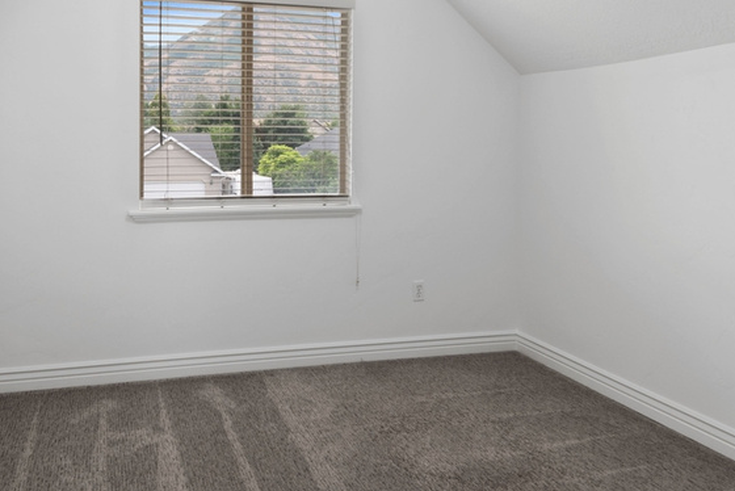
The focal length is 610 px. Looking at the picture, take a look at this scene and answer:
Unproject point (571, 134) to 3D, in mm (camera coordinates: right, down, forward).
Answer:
(1040, -607, 3415)

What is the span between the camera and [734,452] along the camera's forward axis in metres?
2.80

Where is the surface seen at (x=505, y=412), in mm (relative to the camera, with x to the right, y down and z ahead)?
(588, 736, 3060)

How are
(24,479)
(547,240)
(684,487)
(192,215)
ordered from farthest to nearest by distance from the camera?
(547,240) > (192,215) > (684,487) > (24,479)

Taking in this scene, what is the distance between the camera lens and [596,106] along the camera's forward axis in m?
3.24

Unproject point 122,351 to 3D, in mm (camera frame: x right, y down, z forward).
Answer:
(-1251, 537, 2998)

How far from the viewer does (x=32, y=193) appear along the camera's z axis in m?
2.69

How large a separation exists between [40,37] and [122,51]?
15.7 inches

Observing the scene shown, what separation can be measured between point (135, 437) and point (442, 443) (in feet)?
4.14

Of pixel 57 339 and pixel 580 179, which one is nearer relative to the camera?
pixel 57 339

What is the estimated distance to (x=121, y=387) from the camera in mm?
2939

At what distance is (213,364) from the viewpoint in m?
3.19

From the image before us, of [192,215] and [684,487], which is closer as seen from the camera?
[684,487]

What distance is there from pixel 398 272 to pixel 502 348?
2.67 ft

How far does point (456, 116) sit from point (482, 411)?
1.60 metres

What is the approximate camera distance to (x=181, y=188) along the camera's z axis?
10.0 feet

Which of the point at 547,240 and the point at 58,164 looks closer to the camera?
the point at 58,164

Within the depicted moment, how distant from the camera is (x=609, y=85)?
316 centimetres

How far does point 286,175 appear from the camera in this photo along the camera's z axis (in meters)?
3.32

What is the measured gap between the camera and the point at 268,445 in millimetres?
2546

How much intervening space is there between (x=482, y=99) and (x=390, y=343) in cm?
151

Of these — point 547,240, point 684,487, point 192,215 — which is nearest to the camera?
point 684,487

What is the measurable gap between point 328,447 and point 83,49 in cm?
214
